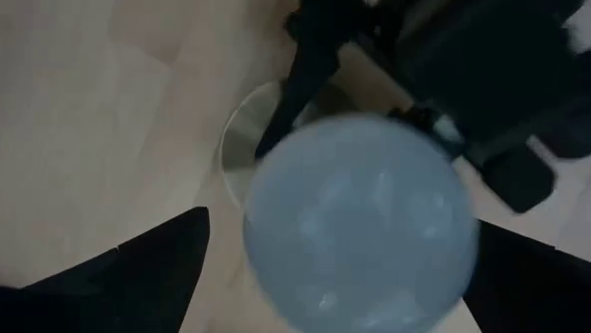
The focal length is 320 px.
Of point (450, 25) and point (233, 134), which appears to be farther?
point (233, 134)

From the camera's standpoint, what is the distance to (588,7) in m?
0.216

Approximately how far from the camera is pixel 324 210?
0.267ft

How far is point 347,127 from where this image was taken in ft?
0.271

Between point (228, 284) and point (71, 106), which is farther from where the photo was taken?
point (228, 284)

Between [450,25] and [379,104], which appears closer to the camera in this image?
[450,25]

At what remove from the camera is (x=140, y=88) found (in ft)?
0.666

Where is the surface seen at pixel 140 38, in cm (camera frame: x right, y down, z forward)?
(-9.6, -7.9, 19.7)

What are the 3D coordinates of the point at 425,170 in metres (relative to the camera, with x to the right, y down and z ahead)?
(0.032, 0.001, 0.080)

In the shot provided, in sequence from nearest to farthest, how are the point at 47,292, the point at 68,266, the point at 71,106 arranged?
1. the point at 47,292
2. the point at 71,106
3. the point at 68,266

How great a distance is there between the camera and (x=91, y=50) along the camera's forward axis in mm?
196

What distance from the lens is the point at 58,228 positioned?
218 millimetres

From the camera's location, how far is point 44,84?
197 mm

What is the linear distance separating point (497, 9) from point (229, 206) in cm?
18.5

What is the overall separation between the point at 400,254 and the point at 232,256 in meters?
0.174

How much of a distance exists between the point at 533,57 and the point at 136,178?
218 mm

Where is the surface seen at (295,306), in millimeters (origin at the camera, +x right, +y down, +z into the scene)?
(0, 37, 86)

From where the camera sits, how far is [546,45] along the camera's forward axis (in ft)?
0.288

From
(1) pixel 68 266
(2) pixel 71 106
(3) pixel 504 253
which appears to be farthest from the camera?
(1) pixel 68 266

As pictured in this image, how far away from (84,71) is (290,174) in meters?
0.184

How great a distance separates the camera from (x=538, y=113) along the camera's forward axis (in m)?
0.096

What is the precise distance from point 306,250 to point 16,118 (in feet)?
0.727

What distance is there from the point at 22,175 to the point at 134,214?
76 millimetres
